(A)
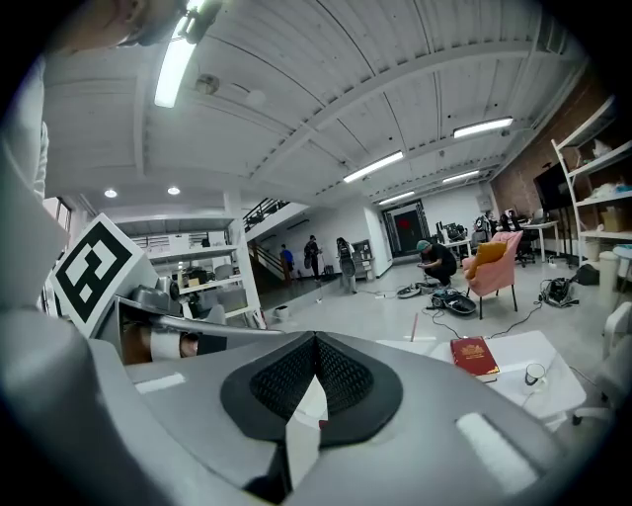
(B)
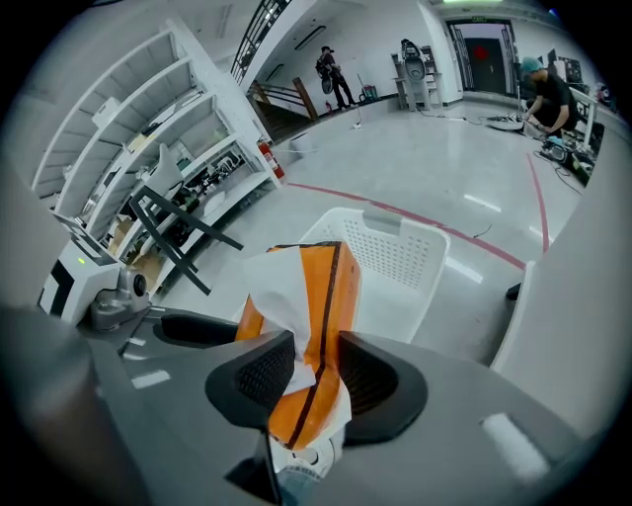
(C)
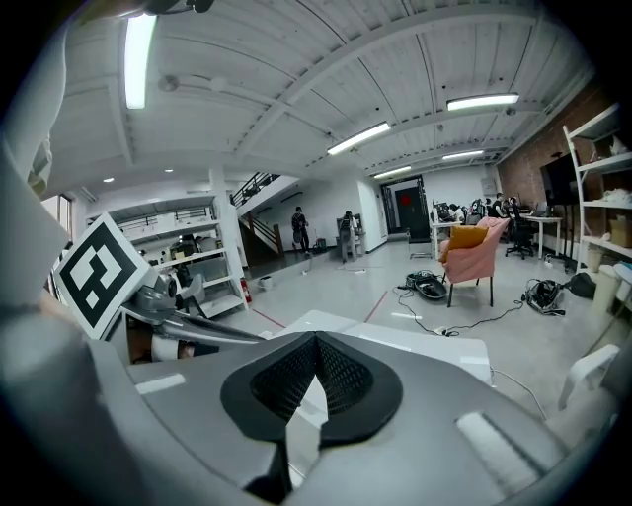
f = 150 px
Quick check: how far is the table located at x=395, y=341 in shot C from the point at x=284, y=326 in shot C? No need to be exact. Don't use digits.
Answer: Four feet
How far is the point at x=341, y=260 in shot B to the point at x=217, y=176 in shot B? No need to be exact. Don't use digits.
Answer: Twelve feet
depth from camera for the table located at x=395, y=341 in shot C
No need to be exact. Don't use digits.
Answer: Two feet
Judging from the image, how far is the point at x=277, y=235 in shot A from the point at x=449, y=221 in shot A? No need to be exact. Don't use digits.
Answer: Twenty-three feet
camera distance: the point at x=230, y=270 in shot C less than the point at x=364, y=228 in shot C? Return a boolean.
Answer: True
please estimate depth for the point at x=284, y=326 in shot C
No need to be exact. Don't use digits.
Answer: Five feet
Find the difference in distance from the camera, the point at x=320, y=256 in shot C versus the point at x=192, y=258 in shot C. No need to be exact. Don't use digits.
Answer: Nine feet
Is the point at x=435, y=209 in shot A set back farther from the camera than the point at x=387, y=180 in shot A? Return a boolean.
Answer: True
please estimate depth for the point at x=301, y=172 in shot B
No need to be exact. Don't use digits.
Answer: Four feet
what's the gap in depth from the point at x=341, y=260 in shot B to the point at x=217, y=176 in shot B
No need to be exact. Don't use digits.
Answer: Eight feet
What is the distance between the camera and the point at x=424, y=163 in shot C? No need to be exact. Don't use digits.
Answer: Twelve feet
